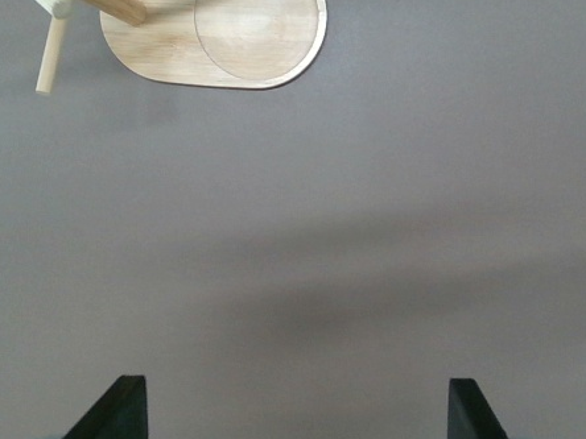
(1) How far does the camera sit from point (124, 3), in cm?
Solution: Roughly 44 centimeters from the viewpoint.
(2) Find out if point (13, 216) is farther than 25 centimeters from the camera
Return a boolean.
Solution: true
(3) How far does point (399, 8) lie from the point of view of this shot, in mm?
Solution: About 481 millimeters.
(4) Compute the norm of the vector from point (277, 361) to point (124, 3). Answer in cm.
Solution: Roughly 38 centimeters.
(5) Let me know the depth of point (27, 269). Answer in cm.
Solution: Looks like 56 centimeters.
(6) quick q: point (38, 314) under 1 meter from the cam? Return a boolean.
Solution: true
